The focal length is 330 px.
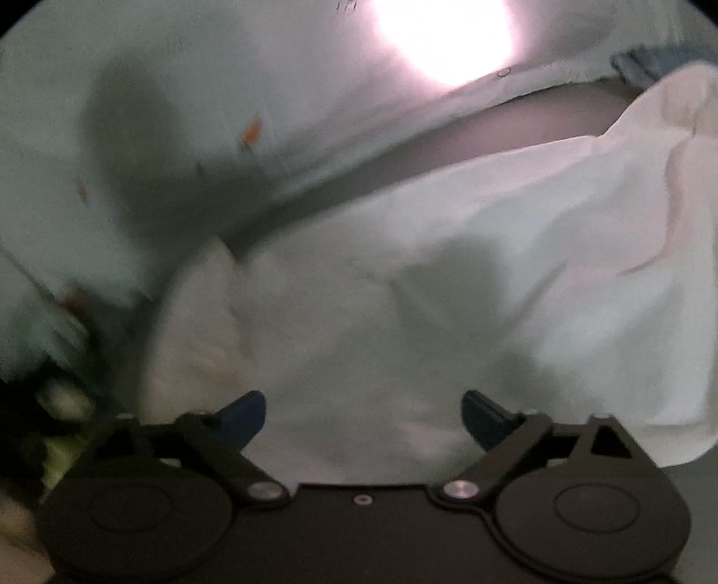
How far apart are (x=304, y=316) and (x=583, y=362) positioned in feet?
0.77

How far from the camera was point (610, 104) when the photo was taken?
326 millimetres

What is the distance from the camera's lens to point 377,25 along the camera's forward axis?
376 mm

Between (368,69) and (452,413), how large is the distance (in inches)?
20.25

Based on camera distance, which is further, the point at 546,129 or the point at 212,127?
the point at 212,127

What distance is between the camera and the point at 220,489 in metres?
0.05

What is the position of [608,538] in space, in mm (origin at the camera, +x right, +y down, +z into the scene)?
(40, 37, 34)

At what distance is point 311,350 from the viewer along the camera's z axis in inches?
10.62

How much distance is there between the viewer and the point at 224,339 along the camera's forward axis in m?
0.35

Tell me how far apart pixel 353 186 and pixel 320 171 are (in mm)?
124

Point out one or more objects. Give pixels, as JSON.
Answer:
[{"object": "white cloth garment", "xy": [448, 279]}]

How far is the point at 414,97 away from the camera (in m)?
0.47

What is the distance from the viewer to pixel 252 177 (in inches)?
22.58

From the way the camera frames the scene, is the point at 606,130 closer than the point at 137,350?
Yes

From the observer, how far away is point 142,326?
0.60 metres

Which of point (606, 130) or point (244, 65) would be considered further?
point (244, 65)

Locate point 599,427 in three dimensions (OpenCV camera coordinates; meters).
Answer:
(0.067, 0.033, 0.075)

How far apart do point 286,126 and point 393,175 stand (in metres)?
0.22
